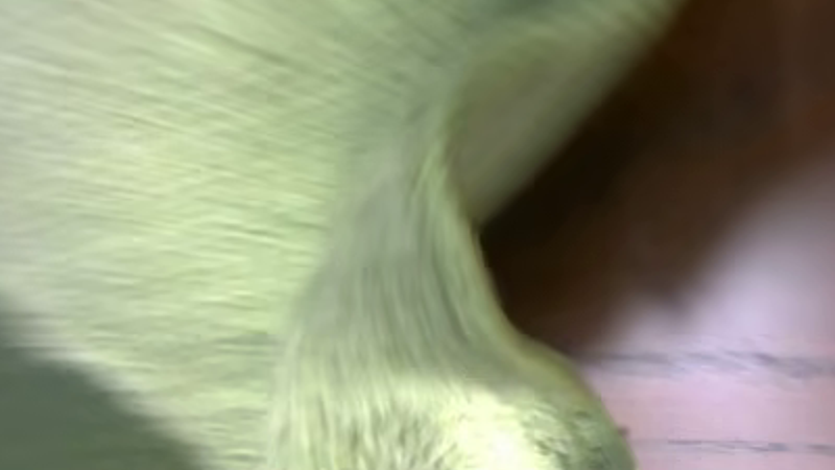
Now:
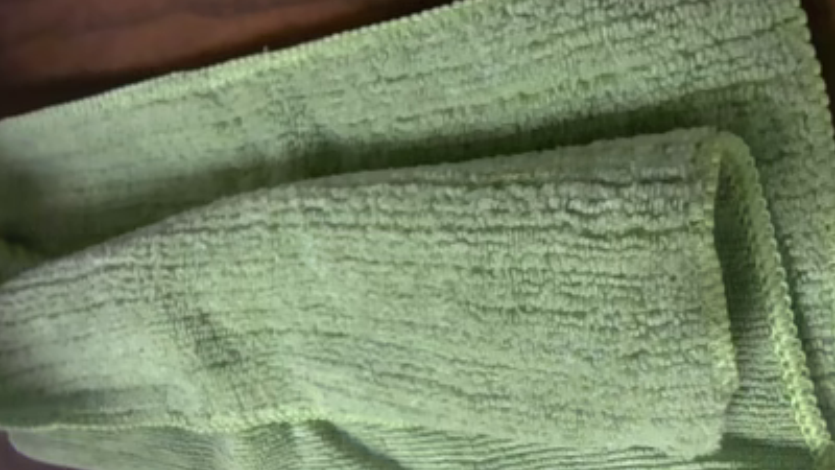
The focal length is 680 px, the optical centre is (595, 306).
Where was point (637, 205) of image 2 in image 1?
out of view
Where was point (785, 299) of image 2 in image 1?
out of view
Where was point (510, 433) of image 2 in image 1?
out of view
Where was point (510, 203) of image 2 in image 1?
out of view
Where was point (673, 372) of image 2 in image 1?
out of view
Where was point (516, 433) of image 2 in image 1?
out of view
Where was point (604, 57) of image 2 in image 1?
out of view
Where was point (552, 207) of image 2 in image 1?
out of view
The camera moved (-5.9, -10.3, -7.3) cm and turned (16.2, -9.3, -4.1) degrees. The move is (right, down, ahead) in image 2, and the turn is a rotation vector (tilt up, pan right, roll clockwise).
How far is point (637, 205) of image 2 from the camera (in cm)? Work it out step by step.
In image 1: out of view, so can't triangulate
Depth by eye: about 11.2 cm
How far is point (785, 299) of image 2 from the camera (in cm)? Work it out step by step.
In image 1: out of view, so can't triangulate
Depth by eye: about 12.5 cm
